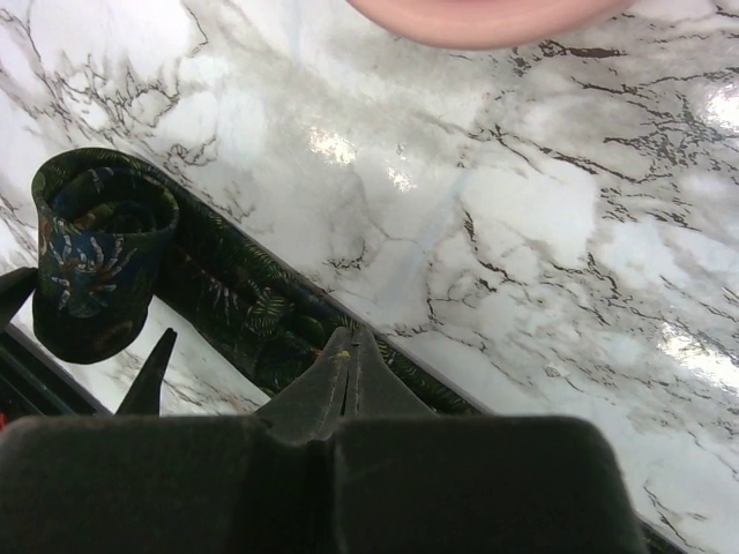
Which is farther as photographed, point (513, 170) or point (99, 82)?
point (99, 82)

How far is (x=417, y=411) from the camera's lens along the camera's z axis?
0.082 meters

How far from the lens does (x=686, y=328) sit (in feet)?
0.431

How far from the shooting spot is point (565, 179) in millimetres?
132

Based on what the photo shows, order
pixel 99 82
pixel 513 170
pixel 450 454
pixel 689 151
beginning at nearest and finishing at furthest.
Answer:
pixel 450 454 < pixel 689 151 < pixel 513 170 < pixel 99 82

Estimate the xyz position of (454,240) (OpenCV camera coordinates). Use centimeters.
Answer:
(2.8, -1.3, 15.4)

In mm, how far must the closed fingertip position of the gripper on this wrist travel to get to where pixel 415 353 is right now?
37

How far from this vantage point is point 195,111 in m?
0.184

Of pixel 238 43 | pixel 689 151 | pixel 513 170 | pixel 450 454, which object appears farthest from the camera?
pixel 238 43

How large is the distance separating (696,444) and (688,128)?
0.097 metres

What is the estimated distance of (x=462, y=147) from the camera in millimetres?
142

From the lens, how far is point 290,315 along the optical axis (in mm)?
183

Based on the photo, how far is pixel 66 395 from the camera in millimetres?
331

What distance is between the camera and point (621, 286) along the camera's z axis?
5.33 inches

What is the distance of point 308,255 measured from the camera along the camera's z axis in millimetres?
183

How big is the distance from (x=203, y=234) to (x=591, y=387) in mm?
163

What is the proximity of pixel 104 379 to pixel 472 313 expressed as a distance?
0.254m

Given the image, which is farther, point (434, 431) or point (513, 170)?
point (513, 170)

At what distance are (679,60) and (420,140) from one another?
0.071m

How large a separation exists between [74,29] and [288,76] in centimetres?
11.5

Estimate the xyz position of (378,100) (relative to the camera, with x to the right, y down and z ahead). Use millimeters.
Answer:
(2, -59, 149)

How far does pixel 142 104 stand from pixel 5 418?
0.319 metres

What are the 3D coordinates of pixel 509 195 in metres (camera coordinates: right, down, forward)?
(0.043, -0.026, 0.141)

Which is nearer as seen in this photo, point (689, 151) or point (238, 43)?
point (689, 151)

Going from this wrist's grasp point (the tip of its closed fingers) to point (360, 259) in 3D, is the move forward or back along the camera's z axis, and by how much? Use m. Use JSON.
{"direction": "forward", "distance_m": 0.024}

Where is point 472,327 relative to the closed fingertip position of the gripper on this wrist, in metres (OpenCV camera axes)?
(0.042, -0.003, 0.013)

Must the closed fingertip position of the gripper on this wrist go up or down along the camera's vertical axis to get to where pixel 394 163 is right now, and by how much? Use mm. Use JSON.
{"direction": "up", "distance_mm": 59}
